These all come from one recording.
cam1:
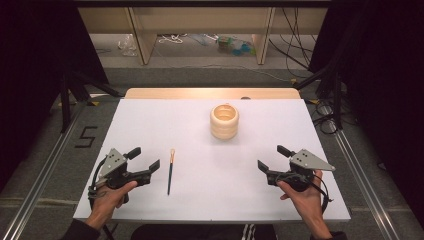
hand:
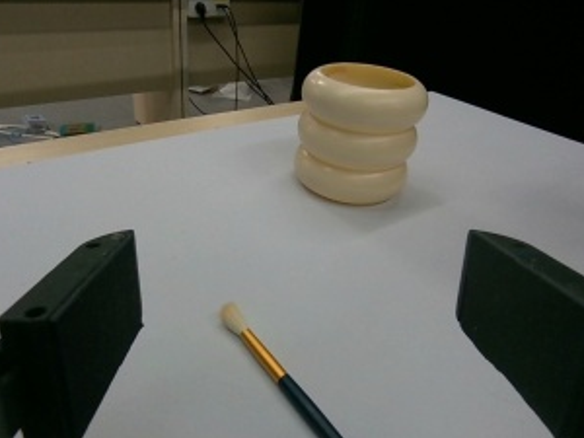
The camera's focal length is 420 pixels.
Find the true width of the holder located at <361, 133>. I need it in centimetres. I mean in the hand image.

9.8

